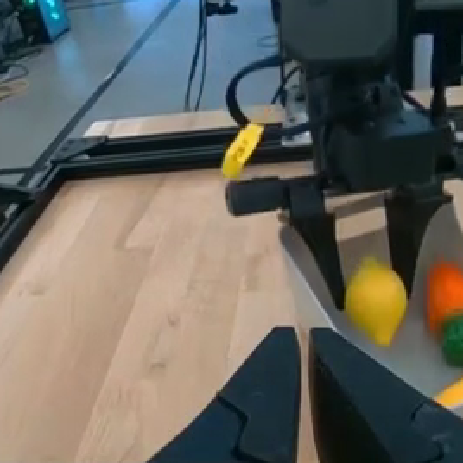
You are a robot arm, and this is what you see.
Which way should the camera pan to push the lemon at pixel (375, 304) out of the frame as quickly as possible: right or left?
left
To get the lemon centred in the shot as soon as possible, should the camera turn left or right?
right
